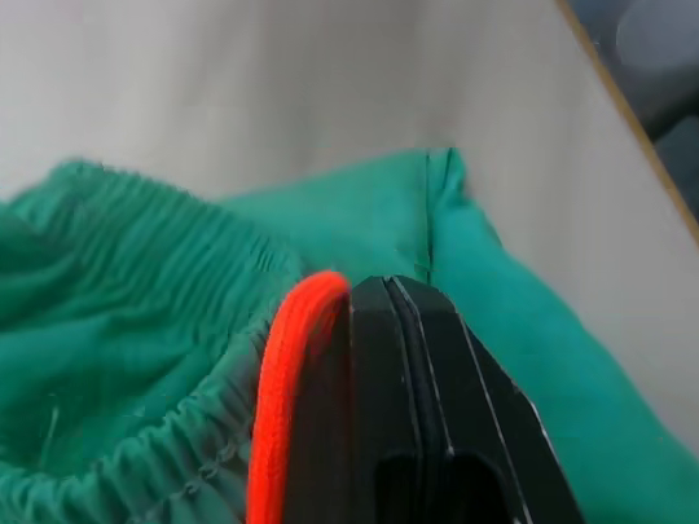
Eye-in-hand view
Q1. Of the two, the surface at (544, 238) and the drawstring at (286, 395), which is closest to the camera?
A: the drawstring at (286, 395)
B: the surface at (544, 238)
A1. A

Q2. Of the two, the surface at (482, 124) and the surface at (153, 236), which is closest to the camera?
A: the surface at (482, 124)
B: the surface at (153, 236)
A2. B

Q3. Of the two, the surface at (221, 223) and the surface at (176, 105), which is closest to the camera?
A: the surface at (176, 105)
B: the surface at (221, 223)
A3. B

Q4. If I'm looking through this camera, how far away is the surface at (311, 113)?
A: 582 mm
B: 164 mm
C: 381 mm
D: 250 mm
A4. B

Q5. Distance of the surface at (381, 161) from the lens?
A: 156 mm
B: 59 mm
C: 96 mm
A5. A

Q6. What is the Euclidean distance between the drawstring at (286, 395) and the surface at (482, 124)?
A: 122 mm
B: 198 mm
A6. A

